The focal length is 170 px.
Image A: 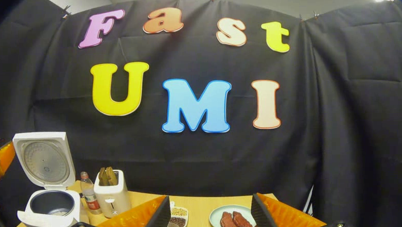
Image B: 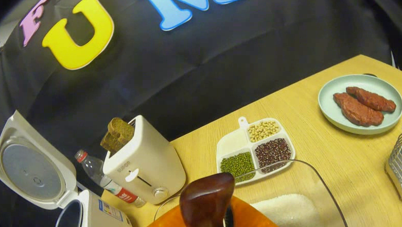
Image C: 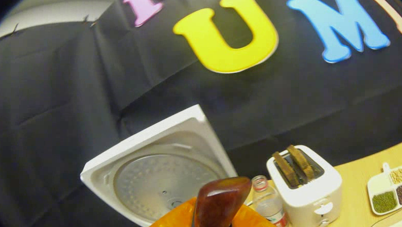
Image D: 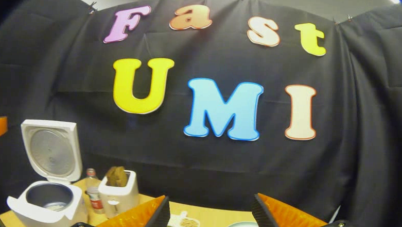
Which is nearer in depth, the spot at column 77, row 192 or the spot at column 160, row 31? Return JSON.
{"value": "spot at column 77, row 192"}
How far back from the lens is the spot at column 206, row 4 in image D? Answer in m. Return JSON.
{"value_m": 0.809}
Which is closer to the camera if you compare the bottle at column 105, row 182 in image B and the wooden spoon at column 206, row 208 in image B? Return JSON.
{"value": "wooden spoon"}
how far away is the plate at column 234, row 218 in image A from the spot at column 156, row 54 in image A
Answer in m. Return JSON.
{"value_m": 0.932}
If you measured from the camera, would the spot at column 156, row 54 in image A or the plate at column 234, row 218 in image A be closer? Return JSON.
{"value": "plate at column 234, row 218 in image A"}
